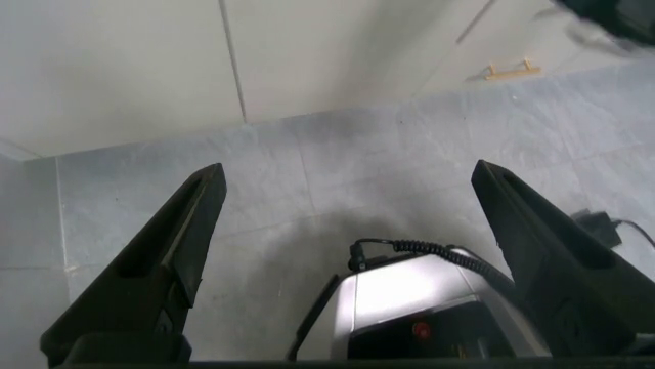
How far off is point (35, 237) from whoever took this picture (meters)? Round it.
About 0.64 m.
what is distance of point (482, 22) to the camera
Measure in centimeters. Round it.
About 56 cm.
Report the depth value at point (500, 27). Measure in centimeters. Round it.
About 59 cm.
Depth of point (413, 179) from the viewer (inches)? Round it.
About 35 in.
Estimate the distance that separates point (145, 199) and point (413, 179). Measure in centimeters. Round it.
About 66 cm.
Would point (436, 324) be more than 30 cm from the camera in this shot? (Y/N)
Y.
